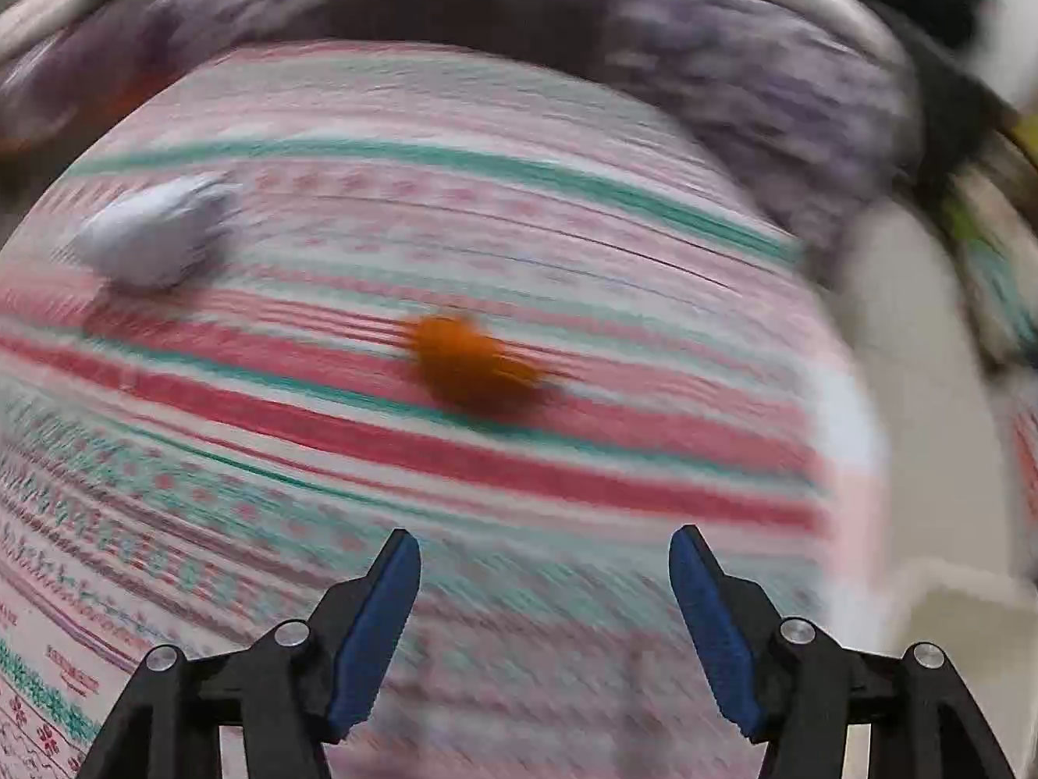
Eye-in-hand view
Question: Which side of the image should the crumpled white tissue move toward to become horizontally centred?
Answer: right

Question: Against the orange scrap, is the crumpled white tissue positioned right or left in this shot?
Answer: left

Question: Moving the crumpled white tissue toward the orange scrap: up or down, as seen in the picture?
Answer: down

Question: Do you think the orange scrap is too wide for the gripper fingers if they open to 70 mm? Return a boolean.
Answer: false

